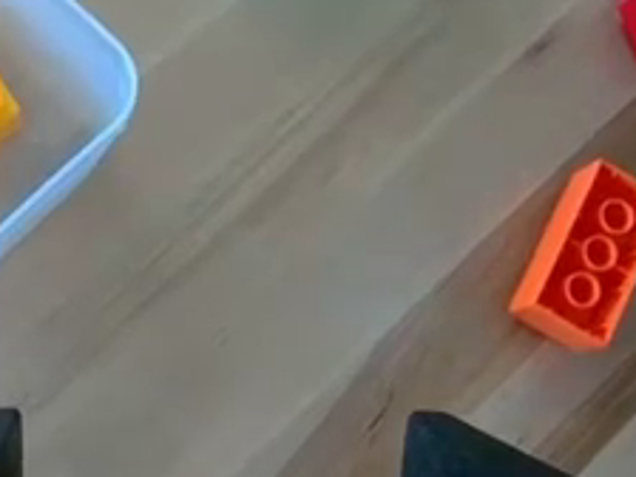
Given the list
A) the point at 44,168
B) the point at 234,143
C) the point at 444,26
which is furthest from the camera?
the point at 444,26

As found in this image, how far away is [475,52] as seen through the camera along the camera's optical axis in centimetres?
39.5

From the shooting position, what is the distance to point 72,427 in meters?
0.318

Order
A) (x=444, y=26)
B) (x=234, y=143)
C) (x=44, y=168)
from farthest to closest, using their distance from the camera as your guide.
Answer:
(x=444, y=26) → (x=234, y=143) → (x=44, y=168)

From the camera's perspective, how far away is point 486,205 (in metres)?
0.381

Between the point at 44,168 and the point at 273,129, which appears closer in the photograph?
the point at 44,168

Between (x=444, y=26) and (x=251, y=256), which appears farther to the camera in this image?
(x=444, y=26)

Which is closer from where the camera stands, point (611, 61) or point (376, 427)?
point (376, 427)

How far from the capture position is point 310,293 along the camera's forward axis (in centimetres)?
35.3

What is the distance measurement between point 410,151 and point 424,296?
2.28 inches

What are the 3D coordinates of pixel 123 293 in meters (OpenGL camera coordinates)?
(-0.072, -0.020, -0.334)

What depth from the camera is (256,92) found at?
366 millimetres

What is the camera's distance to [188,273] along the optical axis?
0.342m

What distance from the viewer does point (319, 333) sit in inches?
13.81

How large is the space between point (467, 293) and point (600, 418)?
6.9cm

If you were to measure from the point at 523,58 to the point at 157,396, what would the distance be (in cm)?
20.4

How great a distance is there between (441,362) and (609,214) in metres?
0.085

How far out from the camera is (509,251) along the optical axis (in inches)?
14.92

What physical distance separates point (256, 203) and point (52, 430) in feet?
0.377

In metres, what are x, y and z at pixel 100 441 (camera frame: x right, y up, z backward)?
(-0.078, -0.073, -0.319)

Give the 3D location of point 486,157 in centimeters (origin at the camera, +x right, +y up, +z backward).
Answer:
(6.4, 3.1, -38.6)

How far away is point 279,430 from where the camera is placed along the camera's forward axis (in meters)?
0.338

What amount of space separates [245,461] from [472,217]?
5.17 inches
